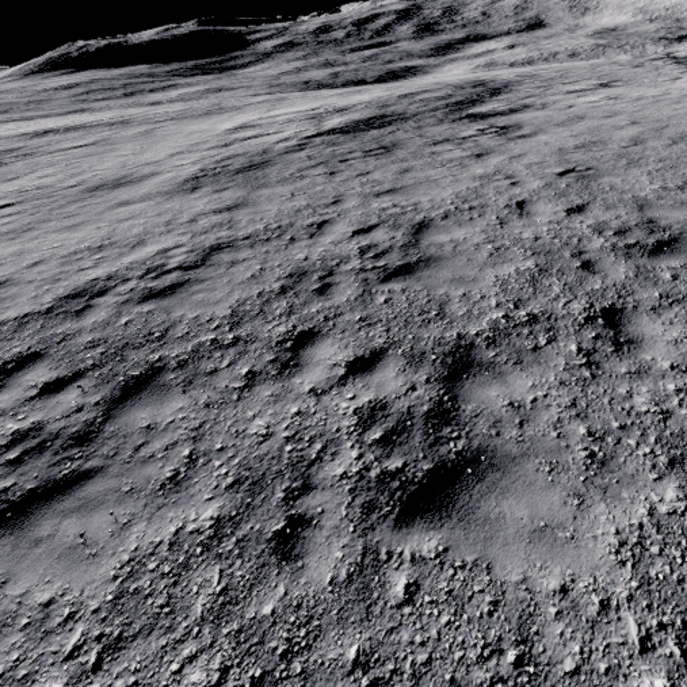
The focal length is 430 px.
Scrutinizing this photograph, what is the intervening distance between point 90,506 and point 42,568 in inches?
24.0

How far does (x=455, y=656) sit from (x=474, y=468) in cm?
157

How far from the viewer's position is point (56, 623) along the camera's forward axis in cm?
348

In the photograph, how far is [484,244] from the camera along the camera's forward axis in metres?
7.60

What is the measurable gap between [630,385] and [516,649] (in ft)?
10.1

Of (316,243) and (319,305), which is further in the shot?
(316,243)

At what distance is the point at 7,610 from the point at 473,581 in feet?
12.5

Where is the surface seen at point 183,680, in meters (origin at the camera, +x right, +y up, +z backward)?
(-1.13, -2.38, -3.06)

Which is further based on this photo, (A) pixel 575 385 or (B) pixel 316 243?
(B) pixel 316 243

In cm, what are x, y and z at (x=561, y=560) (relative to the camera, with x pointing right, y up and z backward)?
(172, -171, -336)

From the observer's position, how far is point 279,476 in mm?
4309

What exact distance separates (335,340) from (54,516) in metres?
3.61

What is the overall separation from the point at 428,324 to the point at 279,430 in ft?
8.29

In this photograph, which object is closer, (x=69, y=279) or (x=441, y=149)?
(x=69, y=279)

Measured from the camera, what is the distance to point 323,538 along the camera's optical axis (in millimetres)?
3748

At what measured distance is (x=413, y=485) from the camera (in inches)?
159

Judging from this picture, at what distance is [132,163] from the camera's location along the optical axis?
56.9ft

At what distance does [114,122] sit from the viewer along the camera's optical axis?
29.0 m

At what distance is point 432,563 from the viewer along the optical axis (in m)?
3.47

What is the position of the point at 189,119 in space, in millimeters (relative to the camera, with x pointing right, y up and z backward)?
(-9158, 13304, -26165)

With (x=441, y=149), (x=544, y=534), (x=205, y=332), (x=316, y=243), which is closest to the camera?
(x=544, y=534)

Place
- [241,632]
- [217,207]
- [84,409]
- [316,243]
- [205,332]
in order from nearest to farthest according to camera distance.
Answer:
[241,632] < [84,409] < [205,332] < [316,243] < [217,207]

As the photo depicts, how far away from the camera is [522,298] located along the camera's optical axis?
616cm
